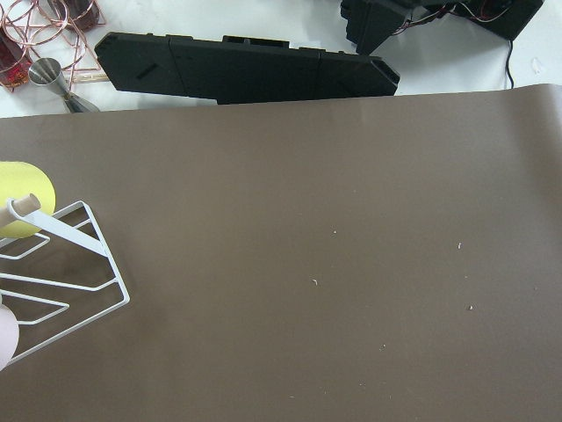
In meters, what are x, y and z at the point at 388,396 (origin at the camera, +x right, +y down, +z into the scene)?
(0.114, 0.194, 0.434)

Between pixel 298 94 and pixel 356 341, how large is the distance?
0.331 m

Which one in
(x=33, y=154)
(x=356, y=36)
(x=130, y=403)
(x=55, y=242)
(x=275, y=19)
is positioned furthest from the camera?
(x=275, y=19)

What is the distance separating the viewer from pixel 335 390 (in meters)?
0.434

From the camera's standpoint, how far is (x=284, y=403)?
0.429 meters

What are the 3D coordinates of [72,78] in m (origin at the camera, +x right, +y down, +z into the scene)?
(-0.328, -0.212, 0.640)

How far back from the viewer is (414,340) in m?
0.450

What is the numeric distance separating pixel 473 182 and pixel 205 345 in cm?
37.2

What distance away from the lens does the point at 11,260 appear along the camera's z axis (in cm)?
46.3

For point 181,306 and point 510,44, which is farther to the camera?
point 510,44

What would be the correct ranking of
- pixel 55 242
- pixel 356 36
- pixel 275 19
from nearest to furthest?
pixel 55 242
pixel 356 36
pixel 275 19

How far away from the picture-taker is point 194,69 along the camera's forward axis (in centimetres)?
53.3

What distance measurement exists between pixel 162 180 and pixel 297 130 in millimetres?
178

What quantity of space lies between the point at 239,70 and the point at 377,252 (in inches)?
11.33

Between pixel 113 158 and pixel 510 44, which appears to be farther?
pixel 510 44

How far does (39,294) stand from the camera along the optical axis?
1.489 feet

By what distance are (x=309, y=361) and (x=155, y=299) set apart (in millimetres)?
183

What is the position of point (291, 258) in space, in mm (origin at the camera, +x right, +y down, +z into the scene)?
(12, 53, 472)

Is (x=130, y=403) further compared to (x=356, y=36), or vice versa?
(x=356, y=36)

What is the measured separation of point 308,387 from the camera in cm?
43.4

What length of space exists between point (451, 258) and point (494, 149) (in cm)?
15.7

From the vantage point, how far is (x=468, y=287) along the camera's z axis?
46.8 centimetres

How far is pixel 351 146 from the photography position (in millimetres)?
513
